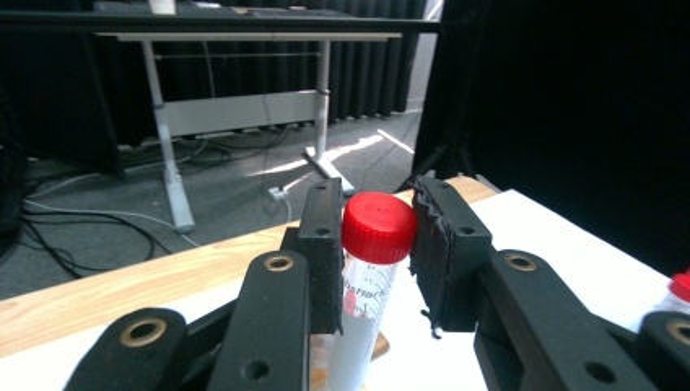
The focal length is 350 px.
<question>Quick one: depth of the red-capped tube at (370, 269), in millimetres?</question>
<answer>I'd estimate 97 millimetres.</answer>
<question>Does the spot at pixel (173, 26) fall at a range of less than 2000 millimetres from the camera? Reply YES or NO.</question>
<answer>YES</answer>
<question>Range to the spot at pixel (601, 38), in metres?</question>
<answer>Estimated at 1.002 metres.</answer>
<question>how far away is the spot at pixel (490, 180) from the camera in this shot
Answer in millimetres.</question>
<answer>It's roughly 1476 millimetres from the lens.</answer>
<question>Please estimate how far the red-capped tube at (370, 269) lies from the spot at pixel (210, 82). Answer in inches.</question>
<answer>roughly 74.1 inches</answer>
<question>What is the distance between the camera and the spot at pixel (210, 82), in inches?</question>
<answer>Depth: 69.1 inches.</answer>
